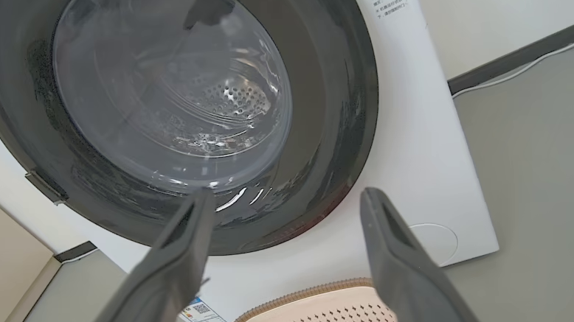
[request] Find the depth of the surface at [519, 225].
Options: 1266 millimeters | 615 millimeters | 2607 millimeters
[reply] 615 millimeters
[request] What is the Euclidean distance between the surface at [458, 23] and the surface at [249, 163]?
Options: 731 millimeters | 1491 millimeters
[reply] 731 millimeters
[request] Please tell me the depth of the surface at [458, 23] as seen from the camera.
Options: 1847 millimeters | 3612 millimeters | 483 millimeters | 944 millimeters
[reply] 944 millimeters
